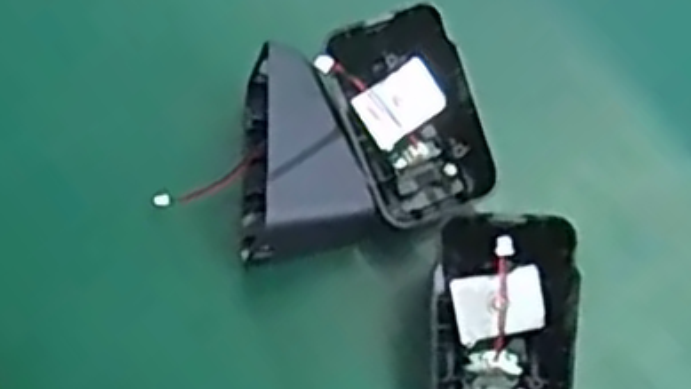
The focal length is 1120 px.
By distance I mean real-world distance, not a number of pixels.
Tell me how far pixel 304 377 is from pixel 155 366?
0.160 ft

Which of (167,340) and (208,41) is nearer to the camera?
(167,340)

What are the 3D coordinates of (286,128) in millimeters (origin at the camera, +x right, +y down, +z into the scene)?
(-18, -21, 351)

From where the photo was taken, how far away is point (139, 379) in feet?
1.188

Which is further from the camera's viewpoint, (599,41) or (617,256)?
(599,41)

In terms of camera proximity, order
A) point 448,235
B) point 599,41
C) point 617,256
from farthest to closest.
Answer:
point 599,41, point 617,256, point 448,235

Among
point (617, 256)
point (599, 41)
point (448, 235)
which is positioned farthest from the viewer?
point (599, 41)

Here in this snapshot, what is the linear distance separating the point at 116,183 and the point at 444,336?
0.121 meters

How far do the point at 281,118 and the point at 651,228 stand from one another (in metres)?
0.136

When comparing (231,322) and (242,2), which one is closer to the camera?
(231,322)

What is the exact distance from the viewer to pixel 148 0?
41.6 cm

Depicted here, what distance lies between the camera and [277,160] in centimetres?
34.6

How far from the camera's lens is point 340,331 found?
372 millimetres

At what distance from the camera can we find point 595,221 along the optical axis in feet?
1.262

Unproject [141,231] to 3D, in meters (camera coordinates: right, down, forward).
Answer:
(-0.068, 0.012, 0.372)

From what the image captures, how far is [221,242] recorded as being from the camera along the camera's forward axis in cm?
37.4

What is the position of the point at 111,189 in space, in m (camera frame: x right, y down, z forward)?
(-0.079, -0.002, 0.376)

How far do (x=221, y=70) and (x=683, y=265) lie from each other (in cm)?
17.5

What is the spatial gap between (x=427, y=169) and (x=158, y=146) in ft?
0.304

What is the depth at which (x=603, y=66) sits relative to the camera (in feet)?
1.404

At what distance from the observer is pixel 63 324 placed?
1.193 ft

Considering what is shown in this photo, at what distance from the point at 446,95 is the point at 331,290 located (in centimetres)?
7.8

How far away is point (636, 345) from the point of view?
1.216 ft
